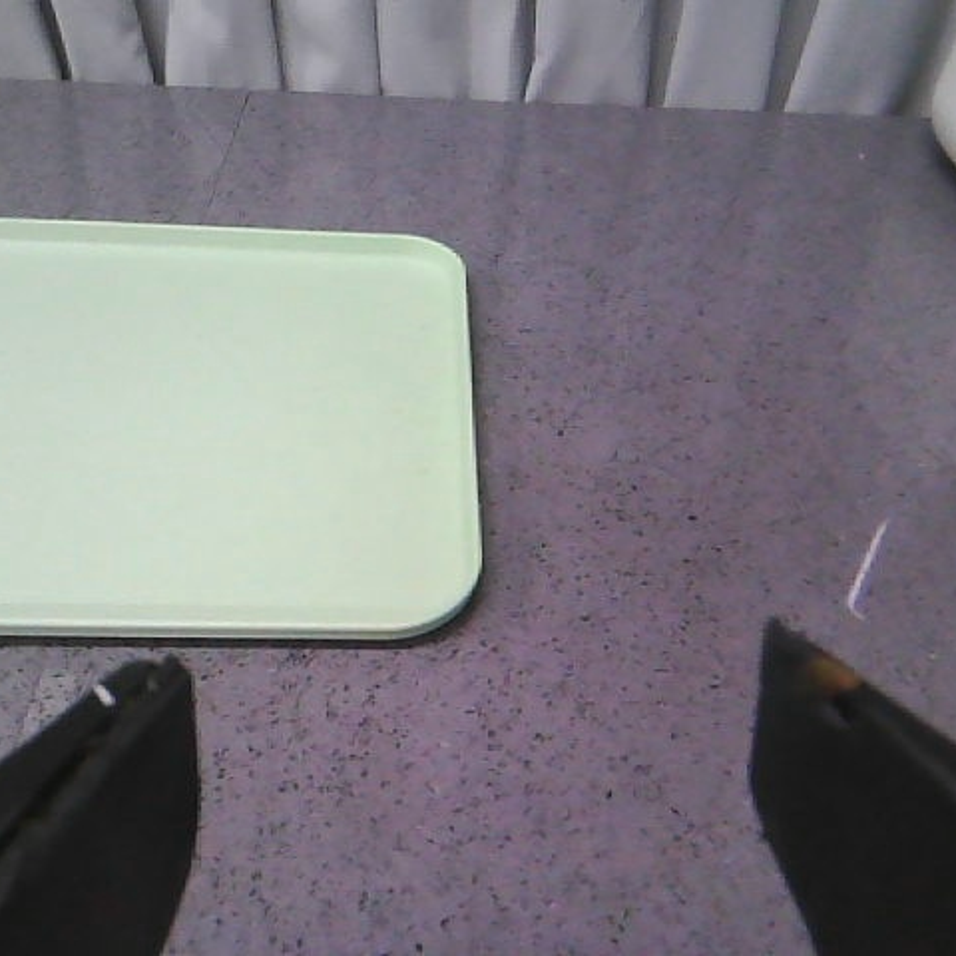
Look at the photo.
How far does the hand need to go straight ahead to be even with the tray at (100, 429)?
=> around 29 cm
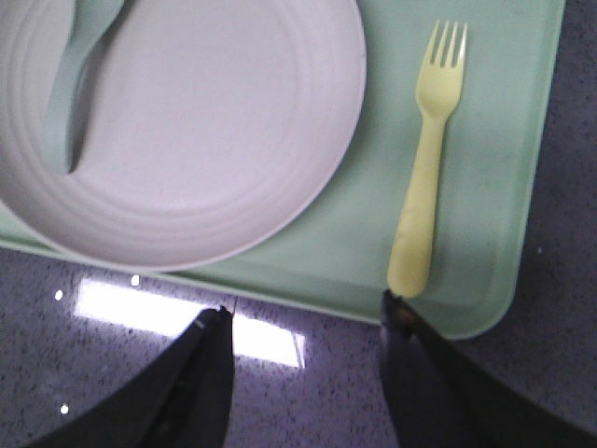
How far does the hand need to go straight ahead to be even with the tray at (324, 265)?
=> around 14 cm
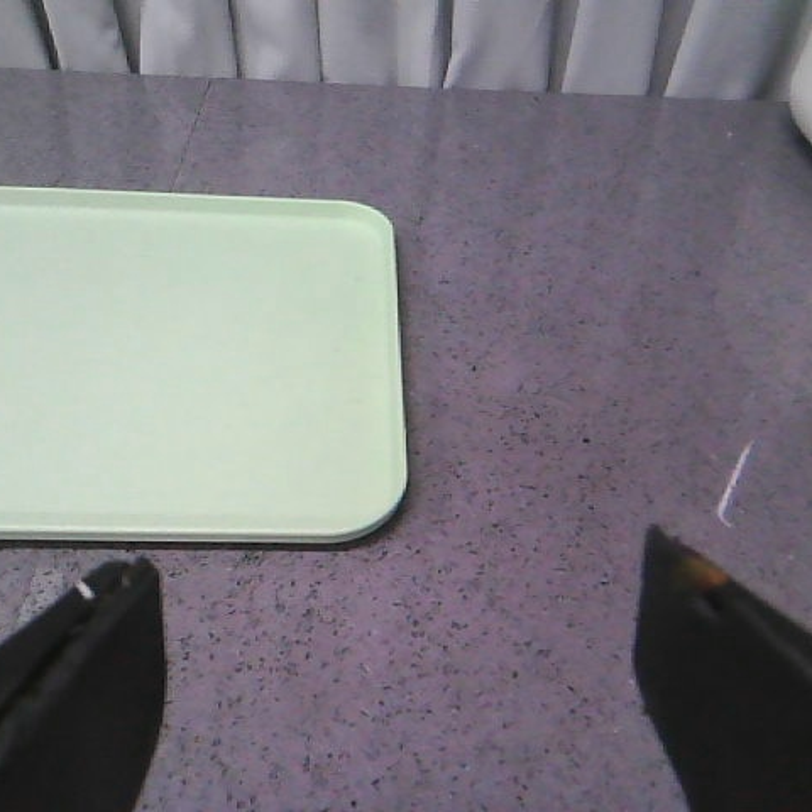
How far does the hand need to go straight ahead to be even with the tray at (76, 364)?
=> around 29 cm
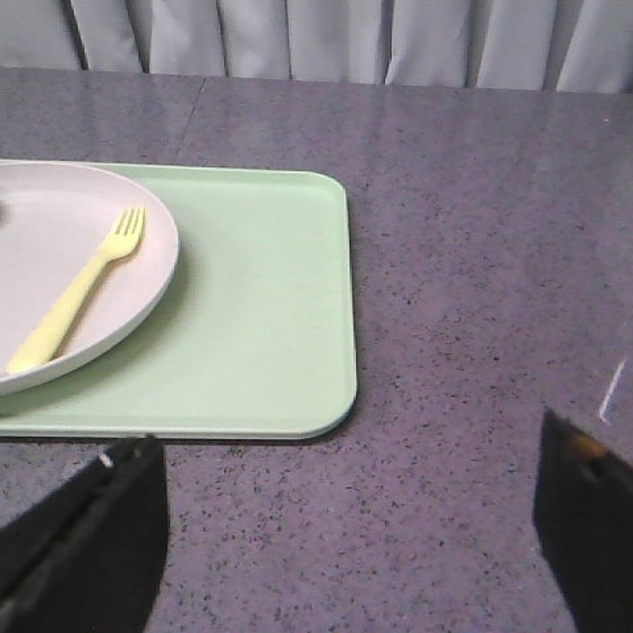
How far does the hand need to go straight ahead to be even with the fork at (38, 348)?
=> around 24 cm
